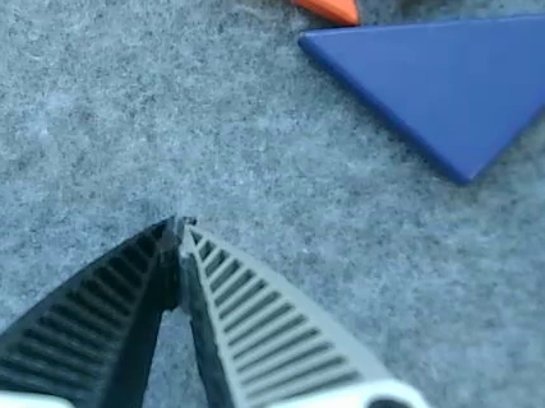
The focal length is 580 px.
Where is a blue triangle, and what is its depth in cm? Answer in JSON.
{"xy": [460, 87], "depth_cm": 12.0}
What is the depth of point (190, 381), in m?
0.133
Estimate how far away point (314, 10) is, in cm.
13.0
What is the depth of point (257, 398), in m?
0.078
